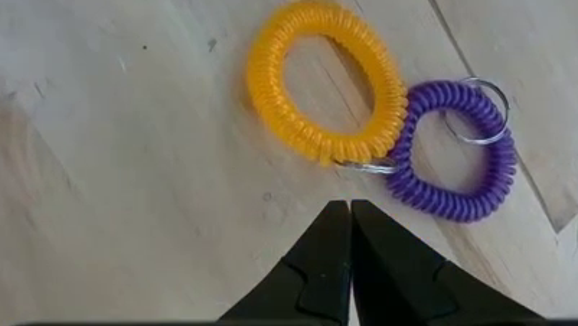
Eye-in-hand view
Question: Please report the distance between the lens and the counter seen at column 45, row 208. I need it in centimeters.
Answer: 12.9

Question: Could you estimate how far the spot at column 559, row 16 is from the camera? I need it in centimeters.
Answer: 18.9

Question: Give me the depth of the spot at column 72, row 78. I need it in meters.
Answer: 0.132

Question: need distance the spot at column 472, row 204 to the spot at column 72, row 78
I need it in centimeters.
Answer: 13.3

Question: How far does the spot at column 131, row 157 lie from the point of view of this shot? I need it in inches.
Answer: 5.4

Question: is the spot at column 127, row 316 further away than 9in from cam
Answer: No.

